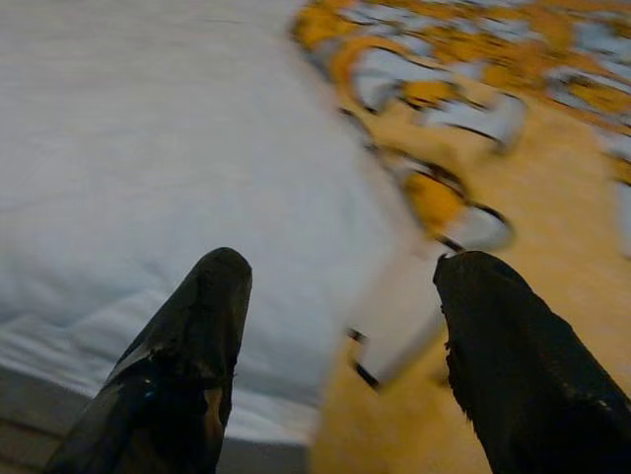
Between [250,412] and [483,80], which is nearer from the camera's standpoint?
[250,412]

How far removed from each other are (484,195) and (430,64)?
273 millimetres

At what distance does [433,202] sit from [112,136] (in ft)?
1.11

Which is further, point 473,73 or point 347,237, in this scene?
point 473,73

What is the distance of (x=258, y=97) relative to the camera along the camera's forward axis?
51.7cm

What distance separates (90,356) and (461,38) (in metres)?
0.78

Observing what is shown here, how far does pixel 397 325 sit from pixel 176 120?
34.7cm

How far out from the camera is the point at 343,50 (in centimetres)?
52.1

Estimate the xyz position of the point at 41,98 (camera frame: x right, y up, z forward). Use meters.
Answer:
(-0.324, 0.159, 0.469)

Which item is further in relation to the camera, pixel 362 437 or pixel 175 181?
pixel 175 181

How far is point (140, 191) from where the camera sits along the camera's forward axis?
370mm

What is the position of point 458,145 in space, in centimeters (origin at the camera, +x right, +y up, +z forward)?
(12.7, 7.7, 35.2)

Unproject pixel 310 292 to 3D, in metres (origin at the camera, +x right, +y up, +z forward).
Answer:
(-0.004, -0.047, 0.314)

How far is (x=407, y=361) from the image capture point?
0.819ft

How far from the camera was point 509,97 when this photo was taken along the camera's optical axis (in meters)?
0.44

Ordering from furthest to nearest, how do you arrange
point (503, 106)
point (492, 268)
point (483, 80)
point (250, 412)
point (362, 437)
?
1. point (483, 80)
2. point (503, 106)
3. point (250, 412)
4. point (362, 437)
5. point (492, 268)

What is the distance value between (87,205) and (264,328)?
19.8cm

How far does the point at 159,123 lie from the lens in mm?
451

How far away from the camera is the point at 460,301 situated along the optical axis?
9.0 centimetres

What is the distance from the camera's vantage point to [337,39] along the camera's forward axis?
1.796 ft

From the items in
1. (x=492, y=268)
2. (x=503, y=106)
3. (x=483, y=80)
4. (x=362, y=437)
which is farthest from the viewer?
(x=483, y=80)

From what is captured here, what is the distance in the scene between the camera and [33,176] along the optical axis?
0.38m

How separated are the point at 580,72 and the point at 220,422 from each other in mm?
831
